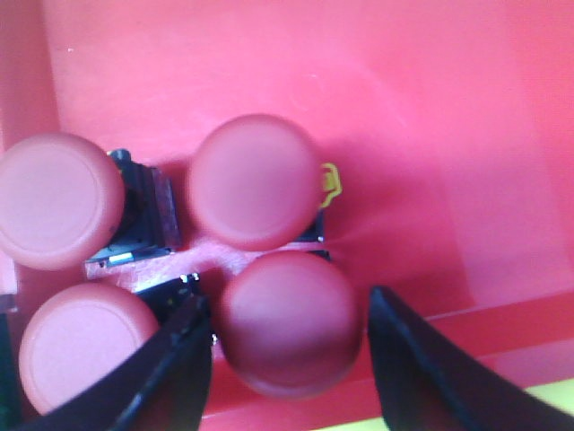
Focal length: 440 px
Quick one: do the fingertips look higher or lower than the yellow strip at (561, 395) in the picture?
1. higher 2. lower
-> 1.
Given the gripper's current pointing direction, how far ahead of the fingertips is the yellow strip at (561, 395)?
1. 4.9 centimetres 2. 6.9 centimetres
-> 1.
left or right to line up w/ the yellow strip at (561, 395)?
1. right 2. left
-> 1.
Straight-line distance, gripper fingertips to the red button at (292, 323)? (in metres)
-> 0.004 metres.
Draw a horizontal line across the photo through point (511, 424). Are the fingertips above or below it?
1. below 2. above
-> 2.
